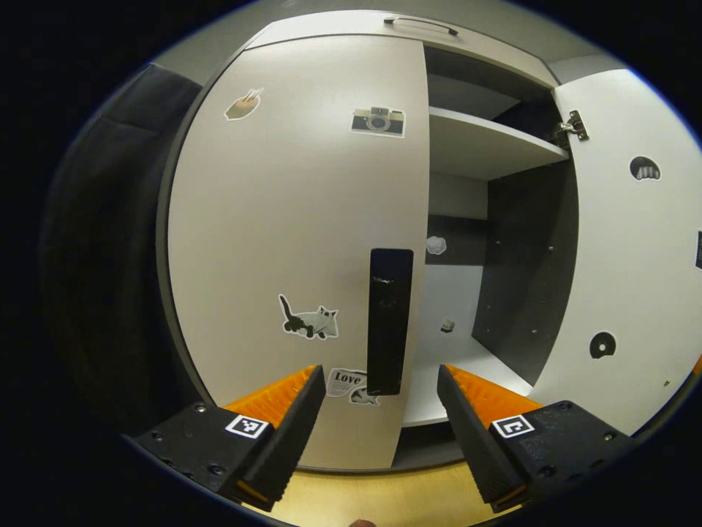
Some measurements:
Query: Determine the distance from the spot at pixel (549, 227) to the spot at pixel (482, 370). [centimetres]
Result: approx. 32.7 cm
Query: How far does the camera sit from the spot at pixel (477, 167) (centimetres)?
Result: approx. 37.5 cm
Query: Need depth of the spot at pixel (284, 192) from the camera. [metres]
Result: approx. 0.182 m
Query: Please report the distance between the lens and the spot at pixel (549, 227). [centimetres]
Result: approx. 27.3 cm
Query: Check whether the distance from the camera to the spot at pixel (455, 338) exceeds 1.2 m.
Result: no
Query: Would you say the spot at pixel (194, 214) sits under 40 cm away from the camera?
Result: yes
